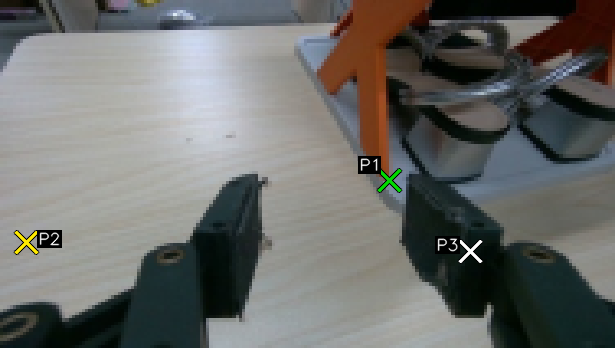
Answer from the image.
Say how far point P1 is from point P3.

16.2 cm

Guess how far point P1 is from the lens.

23.2 cm

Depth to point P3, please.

7.2 cm

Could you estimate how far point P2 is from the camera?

18.4 cm

